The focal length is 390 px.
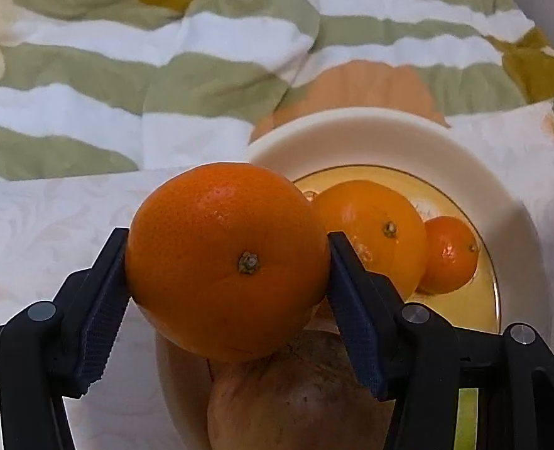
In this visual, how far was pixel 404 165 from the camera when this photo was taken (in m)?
0.20

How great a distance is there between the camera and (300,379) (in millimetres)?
108

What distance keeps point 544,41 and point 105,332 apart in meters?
0.75

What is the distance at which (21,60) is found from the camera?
0.36 meters

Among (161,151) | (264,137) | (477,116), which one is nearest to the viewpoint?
(264,137)

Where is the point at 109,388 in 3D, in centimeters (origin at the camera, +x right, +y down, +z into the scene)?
(-7.1, 7.8, 15.3)

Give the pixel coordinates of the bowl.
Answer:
[365, 137]

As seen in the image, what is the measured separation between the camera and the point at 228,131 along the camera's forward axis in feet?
1.15

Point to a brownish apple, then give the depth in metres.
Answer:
(296, 420), 0.100 metres

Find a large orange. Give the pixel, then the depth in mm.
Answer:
[227, 260], 90 mm

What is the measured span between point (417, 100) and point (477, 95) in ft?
0.33

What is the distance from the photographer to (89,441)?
0.471 ft

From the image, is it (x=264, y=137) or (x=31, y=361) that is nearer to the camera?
(x=31, y=361)

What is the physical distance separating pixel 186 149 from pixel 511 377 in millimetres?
319

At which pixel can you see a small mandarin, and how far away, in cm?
[450,254], 16.6 cm

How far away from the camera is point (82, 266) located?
16.4 cm

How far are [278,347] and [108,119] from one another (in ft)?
1.08

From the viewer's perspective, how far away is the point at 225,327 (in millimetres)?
94

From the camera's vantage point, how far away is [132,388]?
0.512ft

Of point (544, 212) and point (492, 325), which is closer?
point (492, 325)

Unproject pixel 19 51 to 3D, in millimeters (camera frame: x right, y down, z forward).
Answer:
(-319, -201, 366)
